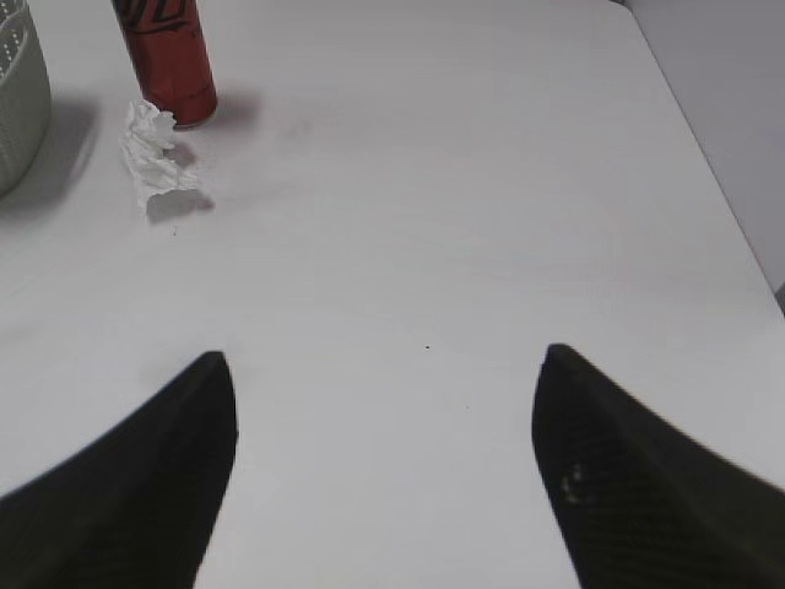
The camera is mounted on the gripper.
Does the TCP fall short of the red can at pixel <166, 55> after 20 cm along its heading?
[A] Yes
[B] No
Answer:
A
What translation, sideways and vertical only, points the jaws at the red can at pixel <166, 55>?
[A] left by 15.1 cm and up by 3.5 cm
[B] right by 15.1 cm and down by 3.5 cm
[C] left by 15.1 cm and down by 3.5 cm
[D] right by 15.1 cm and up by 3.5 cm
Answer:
A
